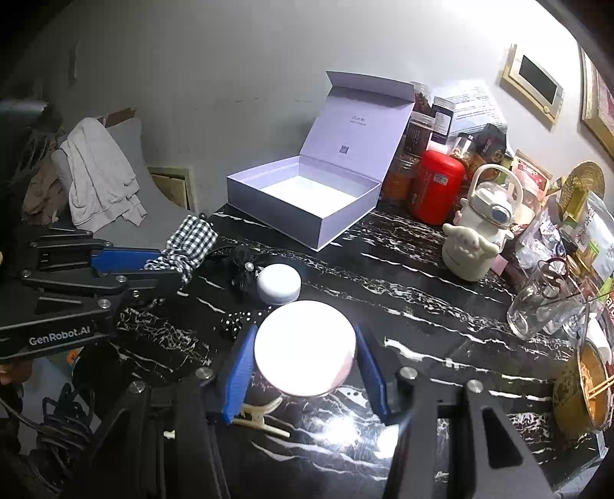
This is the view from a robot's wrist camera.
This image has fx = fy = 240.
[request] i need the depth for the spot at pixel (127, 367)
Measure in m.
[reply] approximately 0.183 meters
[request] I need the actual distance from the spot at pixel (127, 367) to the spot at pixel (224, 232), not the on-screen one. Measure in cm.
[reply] approximately 26.0 centimeters
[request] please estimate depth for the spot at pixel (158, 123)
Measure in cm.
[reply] approximately 75.1 centimeters
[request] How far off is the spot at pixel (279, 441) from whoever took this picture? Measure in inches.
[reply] approximately 6.4 inches
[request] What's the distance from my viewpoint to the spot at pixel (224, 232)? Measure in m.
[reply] approximately 0.375 meters
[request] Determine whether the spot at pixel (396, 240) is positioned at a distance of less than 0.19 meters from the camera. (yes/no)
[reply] no
